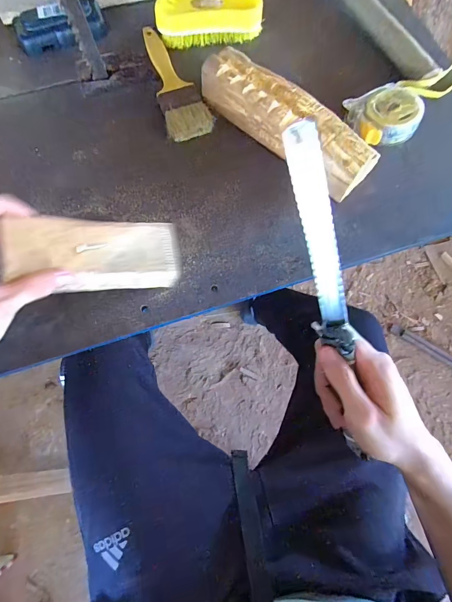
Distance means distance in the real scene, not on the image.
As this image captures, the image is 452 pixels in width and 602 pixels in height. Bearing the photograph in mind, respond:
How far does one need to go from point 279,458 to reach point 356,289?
0.800m

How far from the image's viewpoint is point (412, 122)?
35.9 centimetres

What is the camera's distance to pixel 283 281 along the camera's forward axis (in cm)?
32.6

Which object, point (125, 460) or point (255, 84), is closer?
point (255, 84)

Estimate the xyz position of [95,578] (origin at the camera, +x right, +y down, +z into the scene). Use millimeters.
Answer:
(-153, 325, 372)

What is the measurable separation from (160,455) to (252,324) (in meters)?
0.678

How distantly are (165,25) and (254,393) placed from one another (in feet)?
2.923

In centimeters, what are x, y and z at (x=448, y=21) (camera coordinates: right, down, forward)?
(96.8, -122.2, 149.5)

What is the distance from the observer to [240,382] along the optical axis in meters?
1.024

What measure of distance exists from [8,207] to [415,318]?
1181 millimetres

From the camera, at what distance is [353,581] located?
40.9 centimetres

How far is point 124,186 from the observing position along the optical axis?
350 mm

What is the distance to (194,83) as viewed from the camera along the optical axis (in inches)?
14.95

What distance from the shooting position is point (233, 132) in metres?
0.378

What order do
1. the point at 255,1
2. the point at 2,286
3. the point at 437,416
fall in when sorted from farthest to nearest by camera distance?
the point at 437,416 > the point at 255,1 > the point at 2,286

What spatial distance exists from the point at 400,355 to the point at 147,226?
103.2 cm

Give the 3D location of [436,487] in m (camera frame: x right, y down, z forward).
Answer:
(0.175, 0.157, 0.277)

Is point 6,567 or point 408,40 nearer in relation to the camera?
point 408,40

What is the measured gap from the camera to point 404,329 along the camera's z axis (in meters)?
1.090

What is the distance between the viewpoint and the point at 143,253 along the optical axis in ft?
0.940

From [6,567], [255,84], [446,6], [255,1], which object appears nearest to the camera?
[255,84]

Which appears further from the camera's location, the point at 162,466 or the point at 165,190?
the point at 162,466

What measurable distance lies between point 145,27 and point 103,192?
0.239 m
